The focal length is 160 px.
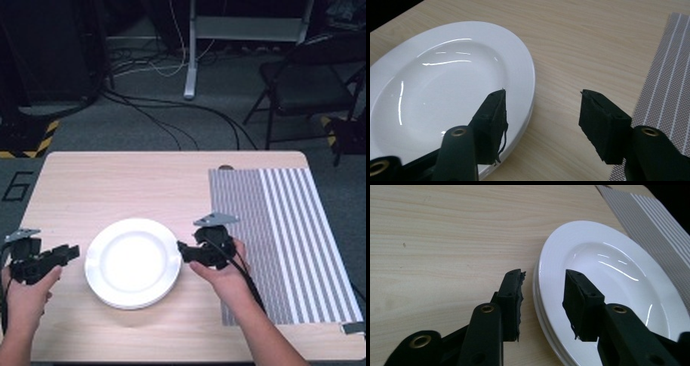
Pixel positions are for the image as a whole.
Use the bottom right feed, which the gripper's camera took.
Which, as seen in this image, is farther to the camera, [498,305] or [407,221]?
[407,221]

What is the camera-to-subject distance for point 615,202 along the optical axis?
0.433 metres

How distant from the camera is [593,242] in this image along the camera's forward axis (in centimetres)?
23.7

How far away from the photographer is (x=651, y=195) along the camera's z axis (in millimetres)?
567

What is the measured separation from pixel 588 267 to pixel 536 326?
0.385ft

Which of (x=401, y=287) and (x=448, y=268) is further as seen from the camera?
(x=448, y=268)

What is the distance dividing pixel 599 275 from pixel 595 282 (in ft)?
0.058

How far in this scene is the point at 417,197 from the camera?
21.8 centimetres

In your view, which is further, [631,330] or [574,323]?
[574,323]

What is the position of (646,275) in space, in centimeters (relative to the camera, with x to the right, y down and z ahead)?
(17.9, 0.0, 25.0)

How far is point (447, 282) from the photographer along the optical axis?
17.9cm

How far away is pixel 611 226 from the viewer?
362 millimetres

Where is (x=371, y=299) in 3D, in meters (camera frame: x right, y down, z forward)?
(-0.144, 0.021, 0.147)

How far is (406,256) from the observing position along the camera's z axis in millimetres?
177

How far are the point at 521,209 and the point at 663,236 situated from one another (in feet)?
1.312

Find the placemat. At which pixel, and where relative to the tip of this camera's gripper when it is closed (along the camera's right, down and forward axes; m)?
(649, 219), offset (0.329, -0.167, 0.346)

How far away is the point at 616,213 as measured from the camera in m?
0.403

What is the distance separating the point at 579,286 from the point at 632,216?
1.494ft
